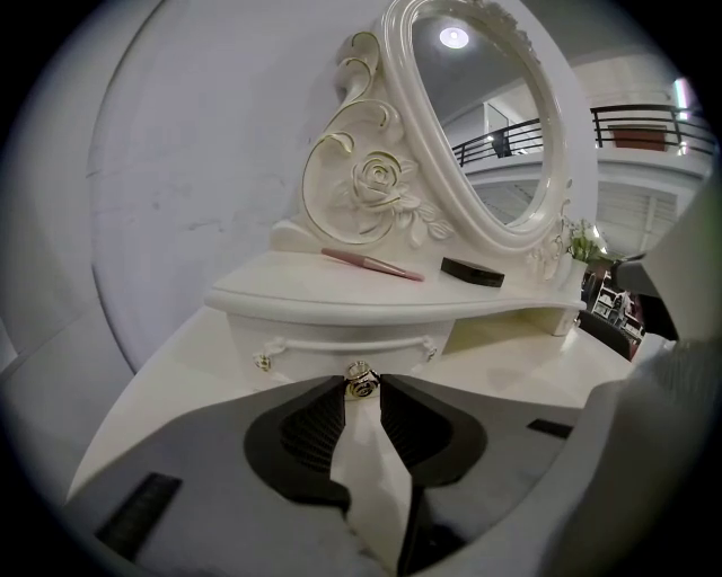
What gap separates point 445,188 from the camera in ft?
0.633

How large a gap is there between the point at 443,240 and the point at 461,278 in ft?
0.261

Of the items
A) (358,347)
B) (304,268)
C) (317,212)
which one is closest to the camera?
(358,347)

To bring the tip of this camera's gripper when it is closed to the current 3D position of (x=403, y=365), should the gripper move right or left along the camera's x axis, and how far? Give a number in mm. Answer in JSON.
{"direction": "right", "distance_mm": 26}

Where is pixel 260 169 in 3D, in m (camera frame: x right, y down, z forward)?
(-0.133, -0.160, 0.182)

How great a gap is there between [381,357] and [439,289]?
0.253 feet

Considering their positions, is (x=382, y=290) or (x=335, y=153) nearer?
(x=382, y=290)

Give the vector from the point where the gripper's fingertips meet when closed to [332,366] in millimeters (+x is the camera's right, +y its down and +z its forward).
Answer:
(-26, 0, 0)

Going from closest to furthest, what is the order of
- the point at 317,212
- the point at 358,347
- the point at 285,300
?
the point at 285,300 → the point at 358,347 → the point at 317,212

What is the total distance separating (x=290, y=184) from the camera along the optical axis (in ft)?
0.646

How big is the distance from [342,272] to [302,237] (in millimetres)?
84

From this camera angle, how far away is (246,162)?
173 mm

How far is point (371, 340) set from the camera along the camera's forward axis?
111mm

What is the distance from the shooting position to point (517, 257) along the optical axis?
27.1 centimetres

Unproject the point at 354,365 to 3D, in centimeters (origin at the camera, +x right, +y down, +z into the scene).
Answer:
(-0.3, 5.3, 11.0)

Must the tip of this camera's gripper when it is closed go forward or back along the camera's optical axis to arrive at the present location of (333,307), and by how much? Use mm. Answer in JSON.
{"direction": "back", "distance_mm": 23}

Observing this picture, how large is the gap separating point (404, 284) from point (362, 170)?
5.33 inches

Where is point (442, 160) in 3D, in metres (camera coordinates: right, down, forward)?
(0.108, -0.167, 0.176)

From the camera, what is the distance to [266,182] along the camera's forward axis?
7.47 inches

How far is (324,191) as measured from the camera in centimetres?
17.9

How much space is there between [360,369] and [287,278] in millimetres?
85

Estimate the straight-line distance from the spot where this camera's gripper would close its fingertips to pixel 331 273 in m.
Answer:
0.079

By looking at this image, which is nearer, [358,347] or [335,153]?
[358,347]

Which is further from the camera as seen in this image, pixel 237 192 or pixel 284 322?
pixel 237 192

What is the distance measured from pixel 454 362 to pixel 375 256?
173 mm

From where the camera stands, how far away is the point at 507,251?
0.828 feet

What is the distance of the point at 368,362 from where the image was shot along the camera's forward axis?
0.114 metres
